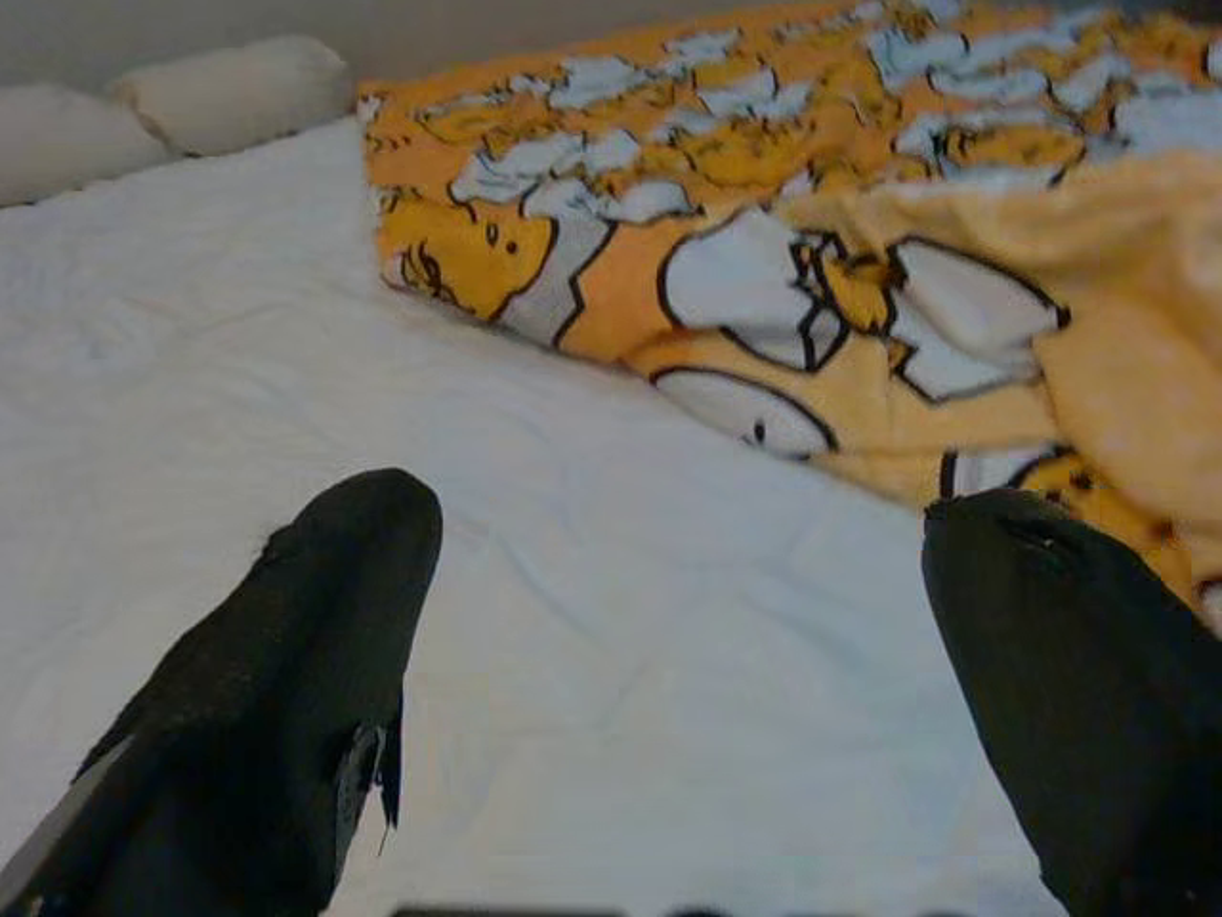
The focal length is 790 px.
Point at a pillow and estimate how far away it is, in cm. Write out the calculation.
Location: (180, 106)
Endpoints: (142, 120), (348, 72)
Size in pixels = √((348 - 142)² + (120 - 72)²) = 212 px
Real size ≈ 27.1 cm
Distance = focal length × real size / size in pixels = 790 × 27.1 / 212 = 101.0 cm
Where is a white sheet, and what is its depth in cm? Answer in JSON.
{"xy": [684, 696], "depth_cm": 30.9}
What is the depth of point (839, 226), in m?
0.47
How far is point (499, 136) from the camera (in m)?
0.88
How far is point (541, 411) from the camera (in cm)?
46.9
